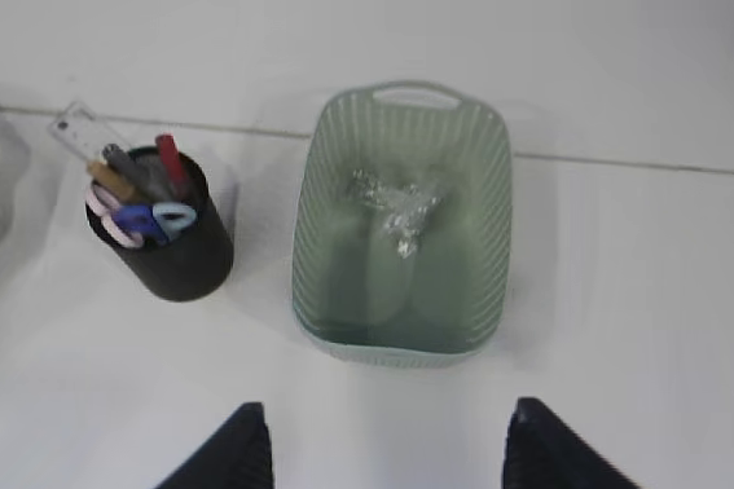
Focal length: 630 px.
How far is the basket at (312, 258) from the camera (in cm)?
46.2
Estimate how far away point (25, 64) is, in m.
0.598
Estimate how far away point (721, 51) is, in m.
0.618
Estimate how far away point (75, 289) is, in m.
0.526
